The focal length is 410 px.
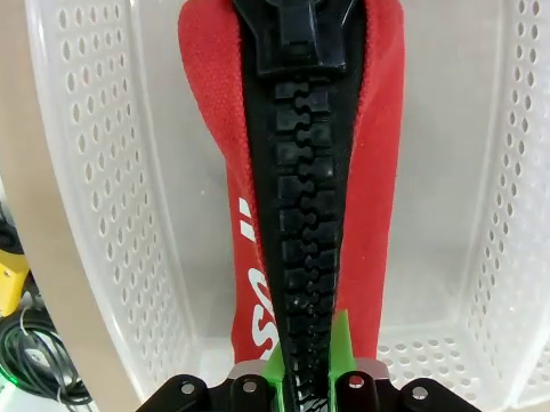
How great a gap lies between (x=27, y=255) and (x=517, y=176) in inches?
11.71

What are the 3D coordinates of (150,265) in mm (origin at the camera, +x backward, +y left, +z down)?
(-205, 65, 30)

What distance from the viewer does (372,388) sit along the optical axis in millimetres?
97

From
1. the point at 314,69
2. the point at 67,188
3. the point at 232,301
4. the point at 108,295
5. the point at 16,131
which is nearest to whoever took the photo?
the point at 314,69

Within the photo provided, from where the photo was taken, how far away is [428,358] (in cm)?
24.5

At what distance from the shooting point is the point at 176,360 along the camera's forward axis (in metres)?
0.235

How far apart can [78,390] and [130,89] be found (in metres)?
0.447

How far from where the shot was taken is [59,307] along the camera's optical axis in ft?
0.853

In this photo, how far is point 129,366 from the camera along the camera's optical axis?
0.176 metres

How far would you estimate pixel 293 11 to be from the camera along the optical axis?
0.255 feet

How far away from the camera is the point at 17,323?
1.370 ft

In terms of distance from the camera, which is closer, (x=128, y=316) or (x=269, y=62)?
(x=269, y=62)

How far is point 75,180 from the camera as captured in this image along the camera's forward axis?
0.139m

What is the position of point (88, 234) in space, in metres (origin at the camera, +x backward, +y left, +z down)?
(-0.147, 0.071, 0.010)

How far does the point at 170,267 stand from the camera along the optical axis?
0.233m

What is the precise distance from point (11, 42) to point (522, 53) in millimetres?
264

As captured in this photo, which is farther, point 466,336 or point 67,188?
point 466,336

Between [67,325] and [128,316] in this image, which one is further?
[67,325]

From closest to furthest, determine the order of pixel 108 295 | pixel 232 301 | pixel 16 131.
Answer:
pixel 108 295 < pixel 16 131 < pixel 232 301

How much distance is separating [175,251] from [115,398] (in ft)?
0.563

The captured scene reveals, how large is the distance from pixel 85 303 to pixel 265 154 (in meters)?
0.226

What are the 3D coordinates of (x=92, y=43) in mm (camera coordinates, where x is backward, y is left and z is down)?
(-144, 72, -63)

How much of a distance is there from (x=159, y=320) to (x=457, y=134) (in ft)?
0.615
